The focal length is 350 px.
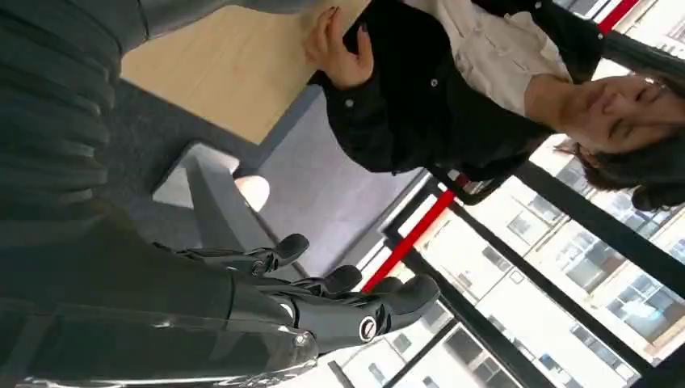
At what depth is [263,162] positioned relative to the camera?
6.272ft

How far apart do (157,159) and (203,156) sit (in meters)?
0.187

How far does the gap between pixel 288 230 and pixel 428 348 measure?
77.15 inches

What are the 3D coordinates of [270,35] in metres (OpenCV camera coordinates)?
(-0.115, -0.252, 0.546)

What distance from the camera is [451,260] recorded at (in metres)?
3.502

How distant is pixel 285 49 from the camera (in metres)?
0.582

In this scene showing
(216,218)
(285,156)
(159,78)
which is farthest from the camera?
(285,156)

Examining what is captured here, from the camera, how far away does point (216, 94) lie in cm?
55.0

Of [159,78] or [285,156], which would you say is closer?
[159,78]

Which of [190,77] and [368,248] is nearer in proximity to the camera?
[190,77]

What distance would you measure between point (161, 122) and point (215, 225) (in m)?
0.453

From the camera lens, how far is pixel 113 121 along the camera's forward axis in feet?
4.042

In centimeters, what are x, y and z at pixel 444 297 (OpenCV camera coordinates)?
(98.7, 97.9, 339.3)

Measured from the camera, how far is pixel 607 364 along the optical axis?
106.68 inches

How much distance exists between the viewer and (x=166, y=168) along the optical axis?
1.519 metres

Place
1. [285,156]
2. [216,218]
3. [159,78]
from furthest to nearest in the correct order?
[285,156], [216,218], [159,78]

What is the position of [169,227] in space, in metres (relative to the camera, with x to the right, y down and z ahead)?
(-0.884, 0.158, 1.767)

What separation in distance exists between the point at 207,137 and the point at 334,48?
1.133 metres

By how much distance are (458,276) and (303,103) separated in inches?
96.74

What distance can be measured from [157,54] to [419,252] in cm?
350.3

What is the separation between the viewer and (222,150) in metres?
1.650

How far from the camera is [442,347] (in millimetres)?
3403
